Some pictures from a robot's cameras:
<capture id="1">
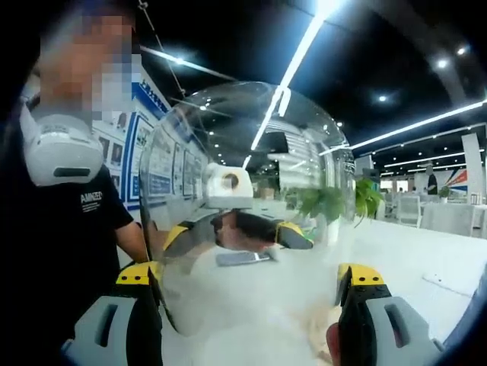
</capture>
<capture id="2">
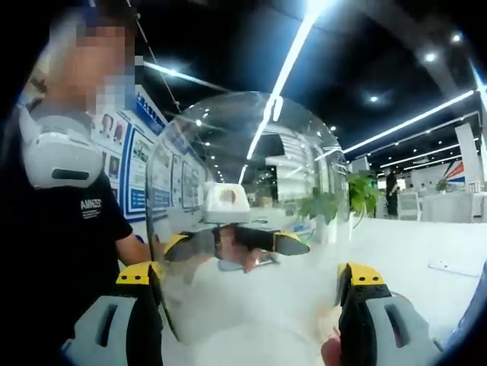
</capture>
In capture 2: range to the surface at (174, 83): 2.14 m
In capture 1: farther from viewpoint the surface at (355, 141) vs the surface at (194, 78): the surface at (355, 141)
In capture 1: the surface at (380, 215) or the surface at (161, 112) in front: the surface at (161, 112)
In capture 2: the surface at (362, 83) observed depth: 1.82 m
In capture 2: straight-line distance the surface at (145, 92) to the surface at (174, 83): 0.66 m
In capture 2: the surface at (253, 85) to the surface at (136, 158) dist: 2.16 m
